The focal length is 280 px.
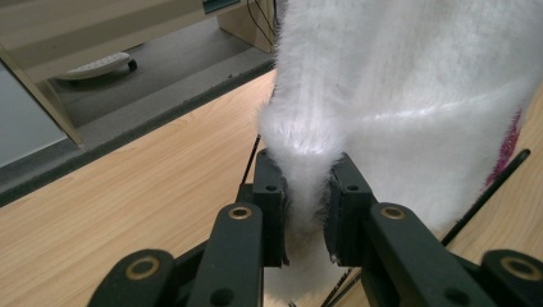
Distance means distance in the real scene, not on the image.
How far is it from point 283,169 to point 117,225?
297 mm

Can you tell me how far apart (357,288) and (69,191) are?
359mm

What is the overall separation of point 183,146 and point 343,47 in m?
0.344

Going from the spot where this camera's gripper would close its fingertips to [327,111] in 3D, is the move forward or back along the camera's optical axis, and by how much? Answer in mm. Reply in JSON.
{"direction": "back", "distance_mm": 26}

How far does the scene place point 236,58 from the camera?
1693mm

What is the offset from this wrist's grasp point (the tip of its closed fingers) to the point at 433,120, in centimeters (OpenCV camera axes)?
(6.0, -2.2, 0.5)

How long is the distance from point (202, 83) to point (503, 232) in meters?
1.469

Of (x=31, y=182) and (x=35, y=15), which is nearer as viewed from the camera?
(x=35, y=15)

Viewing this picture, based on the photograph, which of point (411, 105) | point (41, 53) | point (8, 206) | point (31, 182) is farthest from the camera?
point (31, 182)

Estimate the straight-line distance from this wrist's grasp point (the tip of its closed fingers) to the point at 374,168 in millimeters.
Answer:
39

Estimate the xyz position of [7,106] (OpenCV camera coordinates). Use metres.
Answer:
(-0.970, -0.172, 1.012)

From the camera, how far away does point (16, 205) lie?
0.342 metres

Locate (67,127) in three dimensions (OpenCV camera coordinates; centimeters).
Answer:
(-88.6, -11.5, 119.4)

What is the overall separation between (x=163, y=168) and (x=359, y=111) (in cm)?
32.1

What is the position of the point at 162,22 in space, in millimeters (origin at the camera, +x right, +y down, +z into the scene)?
(-489, -586, 1231)

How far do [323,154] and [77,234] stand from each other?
33.4cm

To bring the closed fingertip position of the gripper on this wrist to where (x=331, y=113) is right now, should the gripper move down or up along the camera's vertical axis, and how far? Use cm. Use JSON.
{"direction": "up", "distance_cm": 2.0}

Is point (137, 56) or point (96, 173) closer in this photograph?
point (96, 173)

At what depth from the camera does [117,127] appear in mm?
1329

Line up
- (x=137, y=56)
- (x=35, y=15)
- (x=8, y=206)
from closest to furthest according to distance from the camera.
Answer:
(x=8, y=206) → (x=35, y=15) → (x=137, y=56)

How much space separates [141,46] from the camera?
1.863 m

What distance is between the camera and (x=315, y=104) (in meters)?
0.086

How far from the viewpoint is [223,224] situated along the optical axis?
0.067 m

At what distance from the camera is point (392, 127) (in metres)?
0.113

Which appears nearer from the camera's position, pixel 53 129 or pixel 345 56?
pixel 345 56

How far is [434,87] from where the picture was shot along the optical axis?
0.357ft

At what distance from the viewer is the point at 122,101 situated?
146.1cm
